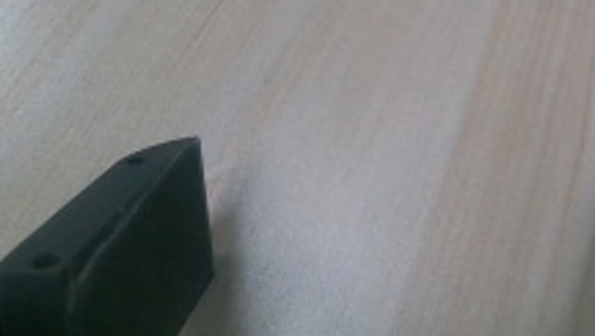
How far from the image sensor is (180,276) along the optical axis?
8.4 cm

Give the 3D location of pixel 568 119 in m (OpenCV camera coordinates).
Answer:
(0.054, -0.009, 0.112)

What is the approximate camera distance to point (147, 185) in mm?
77

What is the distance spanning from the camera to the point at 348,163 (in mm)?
114

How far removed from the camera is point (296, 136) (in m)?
0.118

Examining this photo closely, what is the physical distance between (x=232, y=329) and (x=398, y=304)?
1.10 inches

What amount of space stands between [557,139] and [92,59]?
0.319 feet

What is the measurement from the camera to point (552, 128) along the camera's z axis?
112 mm

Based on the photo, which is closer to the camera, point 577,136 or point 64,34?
point 577,136

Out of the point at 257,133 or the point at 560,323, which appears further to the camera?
the point at 257,133

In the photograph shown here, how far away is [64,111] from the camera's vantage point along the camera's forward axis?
0.418 feet

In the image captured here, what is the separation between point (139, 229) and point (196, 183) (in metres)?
0.017

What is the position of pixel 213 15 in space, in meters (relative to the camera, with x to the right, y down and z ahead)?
(-0.018, -0.034, 0.134)

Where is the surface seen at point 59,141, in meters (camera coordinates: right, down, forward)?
(-0.045, -0.005, 0.124)

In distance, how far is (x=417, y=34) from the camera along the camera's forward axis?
12.5cm

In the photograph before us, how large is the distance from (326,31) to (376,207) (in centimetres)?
4.2

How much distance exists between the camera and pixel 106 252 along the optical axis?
6.7 cm

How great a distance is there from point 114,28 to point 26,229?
0.046 m

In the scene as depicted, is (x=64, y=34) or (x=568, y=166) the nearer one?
(x=568, y=166)

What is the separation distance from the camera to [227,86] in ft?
0.411
